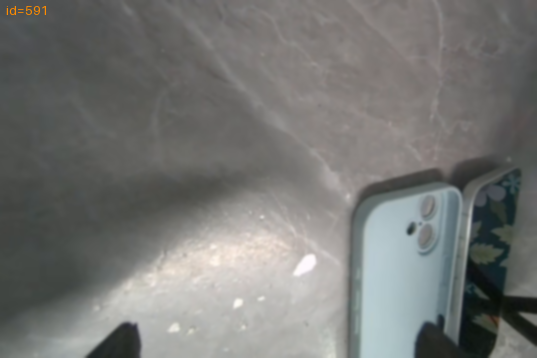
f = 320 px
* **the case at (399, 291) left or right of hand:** right
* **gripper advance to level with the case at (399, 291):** 0.079 m
